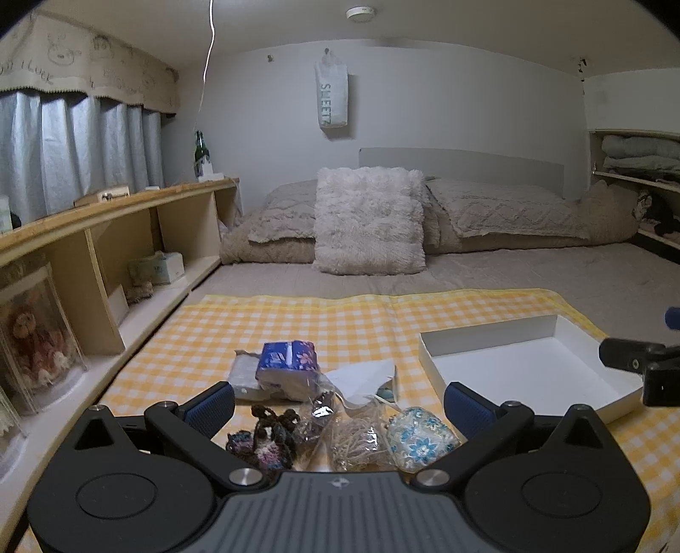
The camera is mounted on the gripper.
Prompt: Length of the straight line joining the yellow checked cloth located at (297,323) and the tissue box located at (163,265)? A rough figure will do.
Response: ~483 mm.

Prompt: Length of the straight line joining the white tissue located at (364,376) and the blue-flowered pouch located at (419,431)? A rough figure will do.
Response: ~166 mm.

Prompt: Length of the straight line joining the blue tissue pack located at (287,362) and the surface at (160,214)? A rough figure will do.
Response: ~964 mm.

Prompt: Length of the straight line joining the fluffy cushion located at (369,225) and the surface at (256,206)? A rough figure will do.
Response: ~691 mm.

